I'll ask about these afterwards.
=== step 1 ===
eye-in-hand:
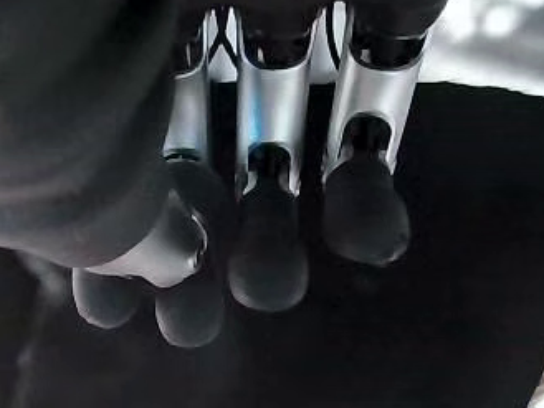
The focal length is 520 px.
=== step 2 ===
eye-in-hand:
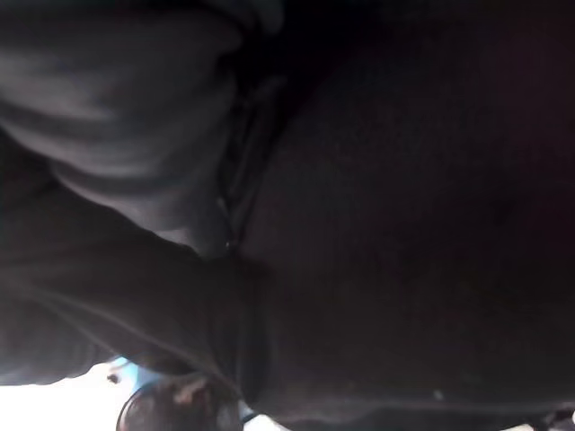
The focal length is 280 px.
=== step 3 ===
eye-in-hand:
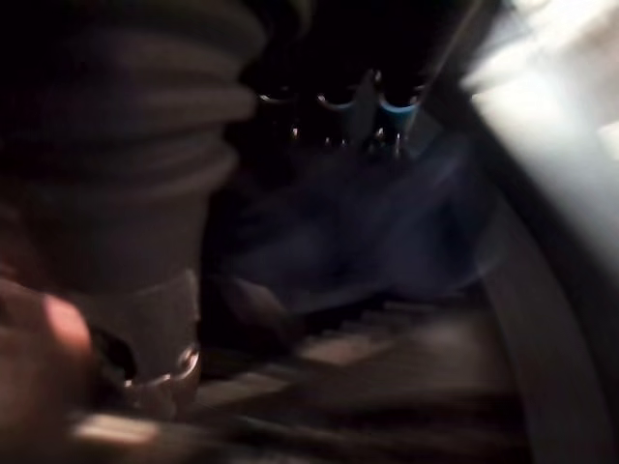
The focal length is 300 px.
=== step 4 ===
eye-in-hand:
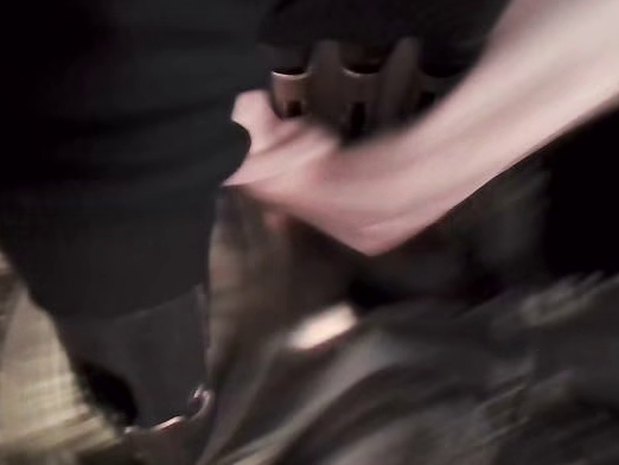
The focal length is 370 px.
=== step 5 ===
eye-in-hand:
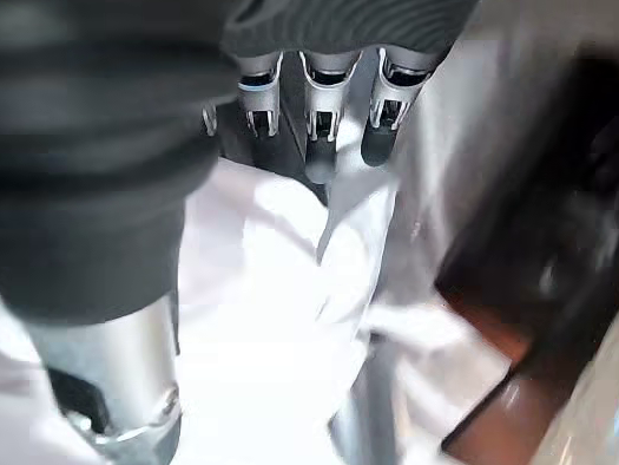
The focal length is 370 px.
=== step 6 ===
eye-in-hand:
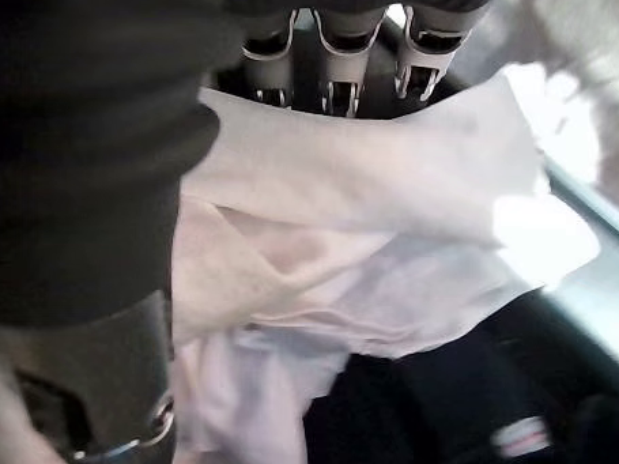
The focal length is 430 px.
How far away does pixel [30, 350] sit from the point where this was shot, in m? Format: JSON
{"result_m": 0.065}
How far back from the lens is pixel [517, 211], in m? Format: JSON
{"result_m": 0.143}
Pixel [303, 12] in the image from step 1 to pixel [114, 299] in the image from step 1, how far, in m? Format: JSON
{"result_m": 0.073}
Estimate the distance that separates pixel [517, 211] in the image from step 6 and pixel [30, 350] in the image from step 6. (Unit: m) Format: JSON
{"result_m": 0.138}
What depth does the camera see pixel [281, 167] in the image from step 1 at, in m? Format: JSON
{"result_m": 0.127}
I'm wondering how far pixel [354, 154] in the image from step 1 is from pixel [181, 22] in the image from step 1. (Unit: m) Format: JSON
{"result_m": 0.045}
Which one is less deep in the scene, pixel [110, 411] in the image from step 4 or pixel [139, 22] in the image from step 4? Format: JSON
{"result": "pixel [139, 22] in the image from step 4"}
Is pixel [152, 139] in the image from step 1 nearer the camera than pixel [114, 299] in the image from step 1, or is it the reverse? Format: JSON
{"result": "pixel [152, 139] in the image from step 1"}
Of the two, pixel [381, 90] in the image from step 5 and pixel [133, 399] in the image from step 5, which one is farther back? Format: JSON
{"result": "pixel [381, 90] in the image from step 5"}
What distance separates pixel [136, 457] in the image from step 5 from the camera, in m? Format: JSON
{"result_m": 0.081}
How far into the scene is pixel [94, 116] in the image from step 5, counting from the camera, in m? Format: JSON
{"result_m": 0.047}
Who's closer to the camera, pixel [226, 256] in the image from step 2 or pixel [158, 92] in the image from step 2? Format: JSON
{"result": "pixel [158, 92] in the image from step 2"}
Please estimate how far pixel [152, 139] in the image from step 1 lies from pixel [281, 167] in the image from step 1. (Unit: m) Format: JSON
{"result_m": 0.055}
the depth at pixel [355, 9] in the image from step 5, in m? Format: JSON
{"result_m": 0.074}
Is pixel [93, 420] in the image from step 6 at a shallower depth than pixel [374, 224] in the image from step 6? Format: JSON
{"result": true}
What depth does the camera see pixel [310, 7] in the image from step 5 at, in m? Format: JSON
{"result_m": 0.070}
